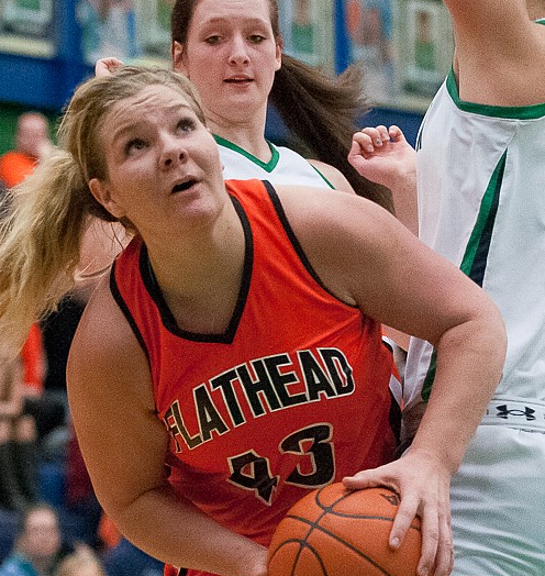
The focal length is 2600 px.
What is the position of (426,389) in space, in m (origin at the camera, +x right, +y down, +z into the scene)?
(0.30, 0.20, 5.00)

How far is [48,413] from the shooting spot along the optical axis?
1590 cm

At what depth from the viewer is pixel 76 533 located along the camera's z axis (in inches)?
608

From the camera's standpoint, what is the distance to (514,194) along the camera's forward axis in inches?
193

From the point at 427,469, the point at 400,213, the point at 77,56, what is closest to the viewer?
the point at 427,469

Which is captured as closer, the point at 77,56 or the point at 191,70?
the point at 191,70

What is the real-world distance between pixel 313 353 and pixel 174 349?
26cm

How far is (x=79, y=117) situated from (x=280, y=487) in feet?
2.70

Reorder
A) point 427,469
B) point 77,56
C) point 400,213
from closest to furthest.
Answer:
point 427,469
point 400,213
point 77,56

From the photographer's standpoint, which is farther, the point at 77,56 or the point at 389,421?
the point at 77,56

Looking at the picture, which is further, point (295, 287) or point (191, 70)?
point (191, 70)

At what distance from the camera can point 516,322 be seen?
16.0 ft

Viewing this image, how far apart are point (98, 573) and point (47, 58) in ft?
28.3

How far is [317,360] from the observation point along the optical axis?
4839 millimetres

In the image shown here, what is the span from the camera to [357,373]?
495cm

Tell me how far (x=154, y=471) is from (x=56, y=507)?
10.6 metres

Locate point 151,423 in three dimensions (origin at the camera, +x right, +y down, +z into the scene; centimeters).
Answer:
(-23, 26, 502)

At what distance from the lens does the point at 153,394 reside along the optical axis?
4937mm

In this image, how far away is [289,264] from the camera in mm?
4864

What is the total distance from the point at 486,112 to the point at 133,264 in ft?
2.41

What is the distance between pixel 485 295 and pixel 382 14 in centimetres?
1863

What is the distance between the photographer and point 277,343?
4.83 metres

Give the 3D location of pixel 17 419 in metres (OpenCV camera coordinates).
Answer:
(-1.48, 0.76, 15.06)
